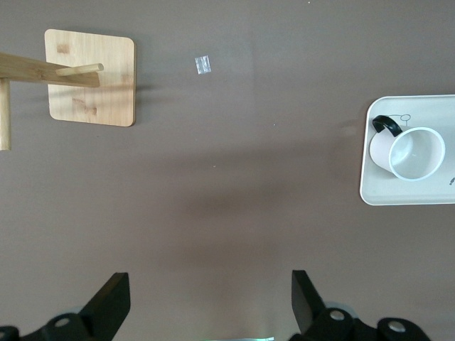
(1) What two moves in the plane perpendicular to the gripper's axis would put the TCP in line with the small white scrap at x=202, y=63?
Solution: 4.0 centimetres left / 23.5 centimetres up
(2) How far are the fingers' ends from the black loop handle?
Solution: 44.6 centimetres
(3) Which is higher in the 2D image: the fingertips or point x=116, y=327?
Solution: the fingertips
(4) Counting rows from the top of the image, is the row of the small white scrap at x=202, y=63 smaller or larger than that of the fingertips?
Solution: smaller
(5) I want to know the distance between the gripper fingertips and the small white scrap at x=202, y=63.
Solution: 43.8 centimetres
